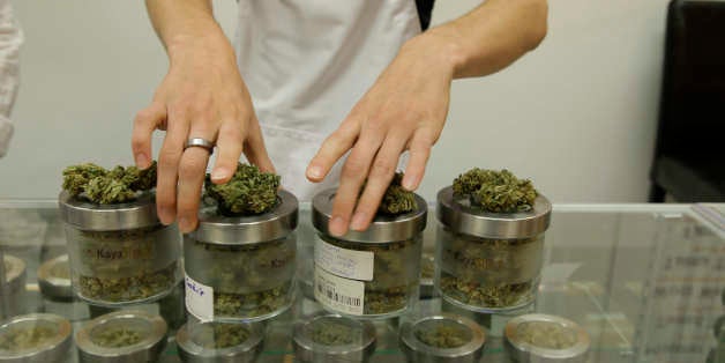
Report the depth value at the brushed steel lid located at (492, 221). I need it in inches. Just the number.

31

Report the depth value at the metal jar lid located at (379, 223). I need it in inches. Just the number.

30

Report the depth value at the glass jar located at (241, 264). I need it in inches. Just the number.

30

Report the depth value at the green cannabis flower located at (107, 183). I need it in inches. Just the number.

31

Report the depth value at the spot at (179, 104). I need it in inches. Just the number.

32

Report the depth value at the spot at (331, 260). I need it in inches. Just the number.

31

